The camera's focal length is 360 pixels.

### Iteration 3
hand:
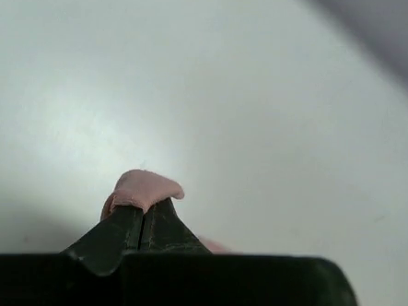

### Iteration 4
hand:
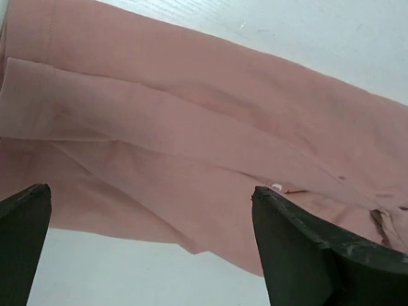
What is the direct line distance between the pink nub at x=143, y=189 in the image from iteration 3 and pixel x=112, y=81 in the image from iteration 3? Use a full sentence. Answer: The Euclidean distance from the pink nub at x=143, y=189 in the image from iteration 3 to pixel x=112, y=81 in the image from iteration 3 measures 33 cm.
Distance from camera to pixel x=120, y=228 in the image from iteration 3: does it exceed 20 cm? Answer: No
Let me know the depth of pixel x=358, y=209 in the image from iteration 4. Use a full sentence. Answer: In camera coordinates, pixel x=358, y=209 in the image from iteration 4 has a depth of 41 cm.
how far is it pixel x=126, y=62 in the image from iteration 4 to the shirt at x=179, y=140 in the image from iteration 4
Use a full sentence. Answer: In the real scene, pixel x=126, y=62 in the image from iteration 4 and the shirt at x=179, y=140 in the image from iteration 4 are separated by 7 cm, point to point.
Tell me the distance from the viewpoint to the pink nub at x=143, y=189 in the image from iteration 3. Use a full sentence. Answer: The depth at the pink nub at x=143, y=189 in the image from iteration 3 is 14 cm.
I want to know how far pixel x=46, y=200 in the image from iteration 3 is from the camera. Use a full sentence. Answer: The depth of pixel x=46, y=200 in the image from iteration 3 is 39 cm.
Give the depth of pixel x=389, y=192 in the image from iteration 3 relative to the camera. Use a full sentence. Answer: Pixel x=389, y=192 in the image from iteration 3 sits 66 cm from the camera.
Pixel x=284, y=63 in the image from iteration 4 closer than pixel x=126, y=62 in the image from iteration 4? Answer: No
